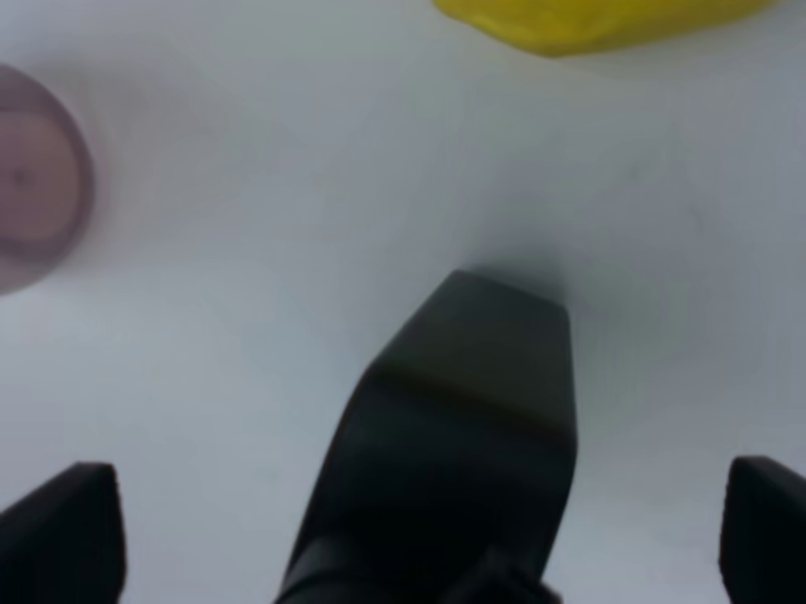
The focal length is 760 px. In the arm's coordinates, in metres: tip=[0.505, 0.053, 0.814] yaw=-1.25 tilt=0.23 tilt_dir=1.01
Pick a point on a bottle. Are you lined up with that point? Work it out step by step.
Bottle: at (454, 428)
Spot straight below the gripper: (431, 502)
Error right in the picture ≈ 0.004 m
Error up in the picture ≈ 0.015 m
Picture right, in the arm's axes = (cos(yaw), sin(yaw)) = (cos(-1.25), sin(-1.25)) = (0.315, -0.949)
Picture up, in the arm's axes = (-sin(yaw), cos(yaw)) = (0.949, 0.315)
Move = error right × picture right + error up × picture up = 0.004 × (0.315, -0.949) + 0.015 × (0.949, 0.315) = (0.015, 0.001) m
Target = tip + move = (0.505, 0.053) + (0.015, 0.001) = (0.520, 0.054) m
Distance to move = √(0.015² + 0.001²) = 0.015 m
Lined up (within 0.02 m)? 0.015 < 0.02, so yes
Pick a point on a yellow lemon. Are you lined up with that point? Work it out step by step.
Yellow lemon: at (592, 19)
Spot straight below the gripper: (431, 502)
Error right in the picture ≈ 0.025 m
Error up in the picture ≈ 0.077 m
Picture right, in the arm's axes = (cos(yaw), sin(yaw)) = (cos(-1.25), sin(-1.25)) = (0.315, -0.949)
Picture up, in the arm's axes = (-sin(yaw), cos(yaw)) = (0.949, 0.315)
Move = error right × picture right + error up × picture up = 0.025 × (0.315, -0.949) + 0.077 × (0.949, 0.315) = (0.081, 0.001) m
Target = tip + move = (0.505, 0.053) + (0.081, 0.001) = (0.586, 0.054) m
Distance to move = √(0.081² + 0.001²) = 0.081 m
Lined up (within 0.02 m)? 0.081 ≥ 0.02, so no
